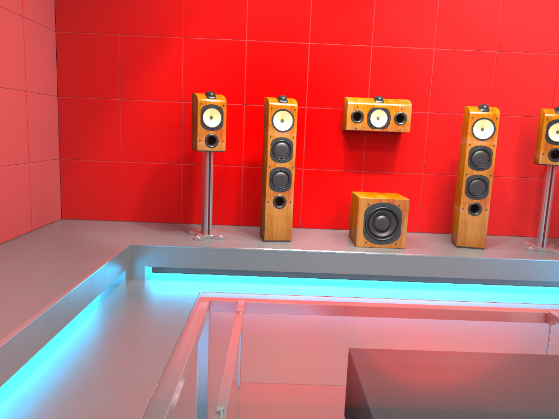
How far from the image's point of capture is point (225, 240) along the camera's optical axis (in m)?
3.52

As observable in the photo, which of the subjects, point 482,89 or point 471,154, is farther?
point 482,89

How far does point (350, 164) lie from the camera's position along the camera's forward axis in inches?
157

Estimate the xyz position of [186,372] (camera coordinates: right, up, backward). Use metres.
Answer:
(-0.14, -0.24, -0.72)

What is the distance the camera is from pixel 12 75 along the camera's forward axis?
10.5ft

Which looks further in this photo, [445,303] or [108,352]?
[108,352]

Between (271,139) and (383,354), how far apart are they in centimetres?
271

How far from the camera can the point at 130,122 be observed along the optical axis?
3.92 meters

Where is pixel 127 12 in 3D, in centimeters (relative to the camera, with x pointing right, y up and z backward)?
(-119, 154, -379)

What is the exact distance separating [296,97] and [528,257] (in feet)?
6.88

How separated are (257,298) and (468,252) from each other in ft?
9.17

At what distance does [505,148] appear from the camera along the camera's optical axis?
3993 millimetres

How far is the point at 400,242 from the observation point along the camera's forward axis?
3478 millimetres

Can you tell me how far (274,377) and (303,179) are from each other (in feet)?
11.0

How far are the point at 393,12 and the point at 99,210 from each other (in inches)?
113

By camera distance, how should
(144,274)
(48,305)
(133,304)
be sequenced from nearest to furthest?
(48,305) < (133,304) < (144,274)

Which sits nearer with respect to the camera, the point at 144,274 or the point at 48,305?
the point at 48,305

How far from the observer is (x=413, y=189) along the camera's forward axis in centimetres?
404

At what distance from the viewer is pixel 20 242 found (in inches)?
126

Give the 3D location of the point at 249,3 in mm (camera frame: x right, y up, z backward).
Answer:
(-233, 1613, -3789)

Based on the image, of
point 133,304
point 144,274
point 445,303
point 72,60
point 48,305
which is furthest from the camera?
point 72,60

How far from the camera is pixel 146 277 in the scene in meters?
3.37

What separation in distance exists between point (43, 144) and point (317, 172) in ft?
7.04
